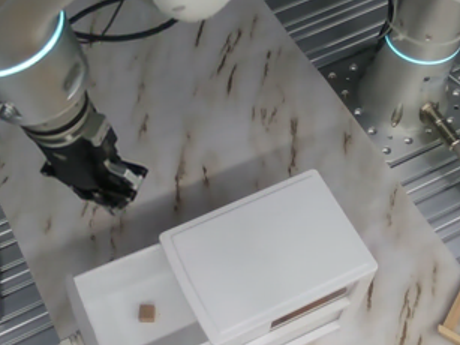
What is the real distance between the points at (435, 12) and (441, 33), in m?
0.044
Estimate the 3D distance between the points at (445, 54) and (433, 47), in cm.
3.4
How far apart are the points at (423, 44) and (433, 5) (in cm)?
7.7
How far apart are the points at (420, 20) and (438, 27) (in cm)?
2.9
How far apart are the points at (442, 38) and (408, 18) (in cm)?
6.0
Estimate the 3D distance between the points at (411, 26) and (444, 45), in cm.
6.2
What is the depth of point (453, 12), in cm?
98.4
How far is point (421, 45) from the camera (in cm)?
104.7
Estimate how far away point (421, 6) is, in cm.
99.0
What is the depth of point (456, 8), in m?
0.977
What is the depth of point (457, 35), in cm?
103.7
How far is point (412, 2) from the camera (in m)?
0.998
